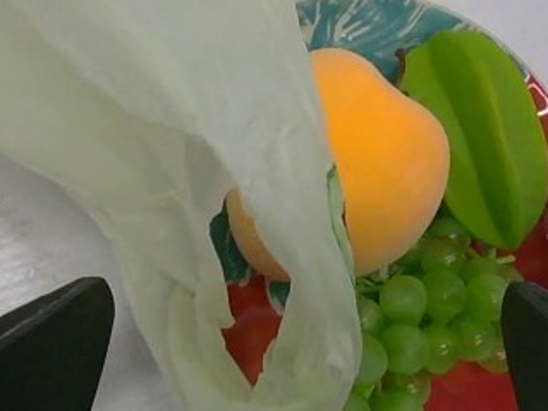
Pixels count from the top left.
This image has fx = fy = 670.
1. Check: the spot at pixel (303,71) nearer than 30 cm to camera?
yes
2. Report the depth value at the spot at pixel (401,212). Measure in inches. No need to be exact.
approx. 9 in
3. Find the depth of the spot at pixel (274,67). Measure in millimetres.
approx. 126 mm
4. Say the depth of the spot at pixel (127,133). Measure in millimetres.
approx. 167 mm
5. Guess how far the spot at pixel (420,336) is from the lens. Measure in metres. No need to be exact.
approx. 0.23 m
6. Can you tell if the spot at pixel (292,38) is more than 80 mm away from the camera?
yes
